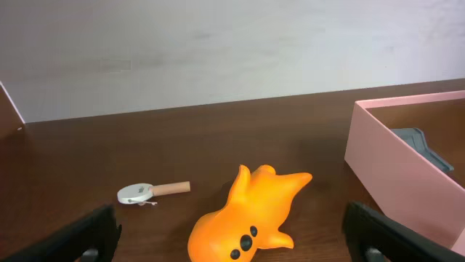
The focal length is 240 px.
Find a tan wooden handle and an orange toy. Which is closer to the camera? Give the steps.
Tan wooden handle: at (176, 188), depth: about 34.0 cm
Orange toy: at (235, 230), depth: about 21.4 cm
Depths: 21.4 < 34.0
Closer to the camera: orange toy
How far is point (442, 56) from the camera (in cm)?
58.5
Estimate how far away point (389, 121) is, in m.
0.336
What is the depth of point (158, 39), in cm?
54.0
